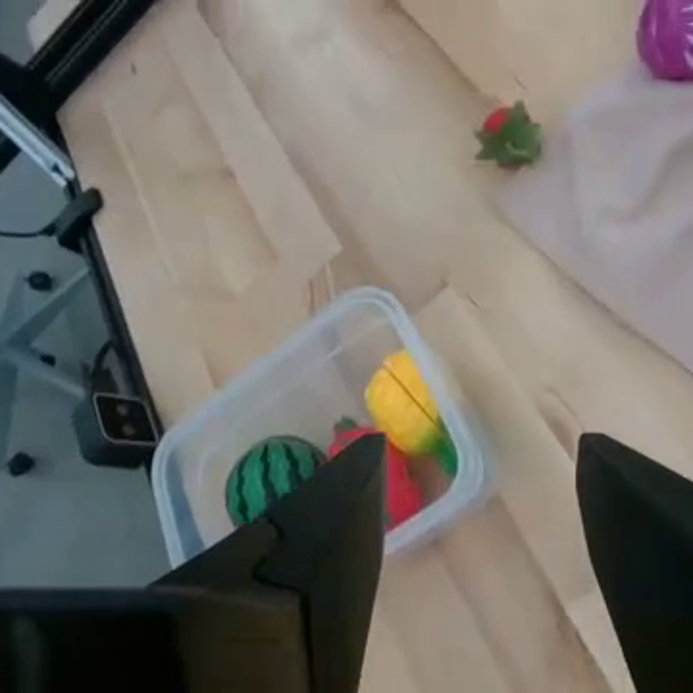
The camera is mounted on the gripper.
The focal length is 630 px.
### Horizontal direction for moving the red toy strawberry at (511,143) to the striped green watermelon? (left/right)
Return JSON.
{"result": "left"}

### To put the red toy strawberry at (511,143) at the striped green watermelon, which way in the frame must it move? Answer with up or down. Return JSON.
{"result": "down"}

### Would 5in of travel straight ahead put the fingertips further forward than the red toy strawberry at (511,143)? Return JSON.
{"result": false}

